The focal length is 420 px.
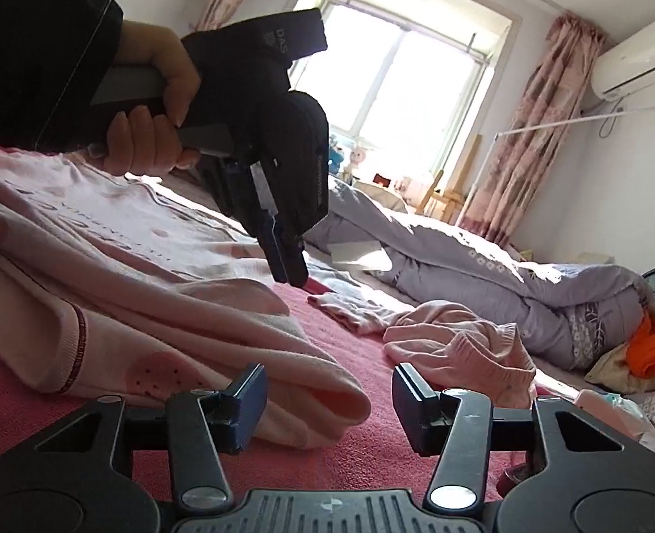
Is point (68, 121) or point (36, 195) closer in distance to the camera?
point (68, 121)

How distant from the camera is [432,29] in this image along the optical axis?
3.048 metres

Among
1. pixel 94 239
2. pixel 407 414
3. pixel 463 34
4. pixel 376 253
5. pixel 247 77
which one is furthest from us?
pixel 463 34

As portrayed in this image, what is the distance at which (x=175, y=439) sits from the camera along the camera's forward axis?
7.3 cm

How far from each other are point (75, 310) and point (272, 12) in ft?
9.691

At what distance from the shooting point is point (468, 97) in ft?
9.990

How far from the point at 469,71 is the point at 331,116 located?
1199 mm

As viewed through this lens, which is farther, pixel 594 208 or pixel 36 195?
pixel 594 208

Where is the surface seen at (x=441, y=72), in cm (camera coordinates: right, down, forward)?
(91.3, -156.7, 310.4)

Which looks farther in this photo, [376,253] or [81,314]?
[376,253]

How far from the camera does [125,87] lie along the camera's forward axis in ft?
0.567

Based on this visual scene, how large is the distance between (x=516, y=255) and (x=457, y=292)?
1.486 metres

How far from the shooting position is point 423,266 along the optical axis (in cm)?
108.9

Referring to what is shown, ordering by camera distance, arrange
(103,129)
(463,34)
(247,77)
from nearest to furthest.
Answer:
(103,129)
(247,77)
(463,34)

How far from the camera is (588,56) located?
2184mm

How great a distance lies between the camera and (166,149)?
20.4cm

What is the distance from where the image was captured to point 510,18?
2.379 meters

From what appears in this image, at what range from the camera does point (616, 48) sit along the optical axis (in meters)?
1.925

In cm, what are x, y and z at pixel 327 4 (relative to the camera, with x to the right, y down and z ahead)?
(-0.5, -221.2, 311.9)

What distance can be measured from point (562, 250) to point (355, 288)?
198.3 centimetres

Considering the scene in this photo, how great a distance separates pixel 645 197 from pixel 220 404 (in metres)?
2.192

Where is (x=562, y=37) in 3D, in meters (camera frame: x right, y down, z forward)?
(1.555, -1.523, 2.211)

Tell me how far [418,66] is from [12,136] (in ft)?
11.409
